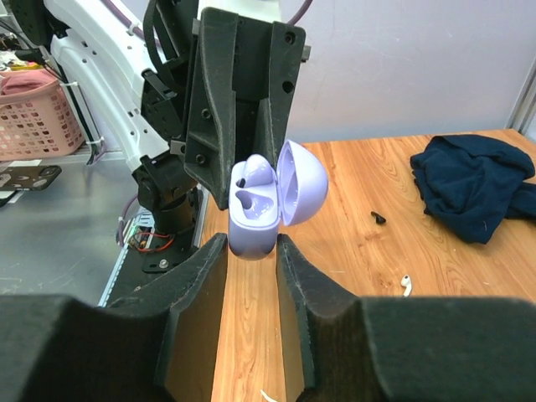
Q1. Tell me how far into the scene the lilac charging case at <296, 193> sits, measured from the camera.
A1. 12 centimetres.

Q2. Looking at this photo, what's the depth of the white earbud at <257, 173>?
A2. 14 centimetres.

